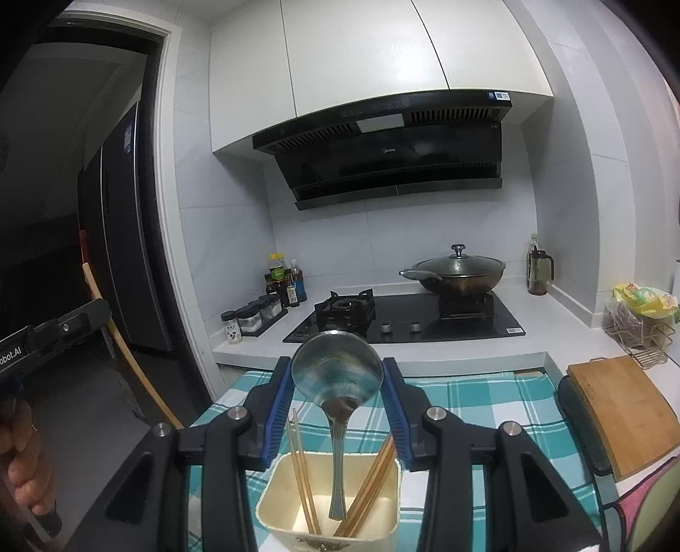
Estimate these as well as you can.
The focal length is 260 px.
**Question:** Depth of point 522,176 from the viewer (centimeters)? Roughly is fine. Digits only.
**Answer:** 84

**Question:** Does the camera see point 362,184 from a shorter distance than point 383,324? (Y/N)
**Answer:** N.

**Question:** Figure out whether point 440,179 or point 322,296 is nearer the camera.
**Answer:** point 440,179

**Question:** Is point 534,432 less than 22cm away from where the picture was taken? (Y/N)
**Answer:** N.

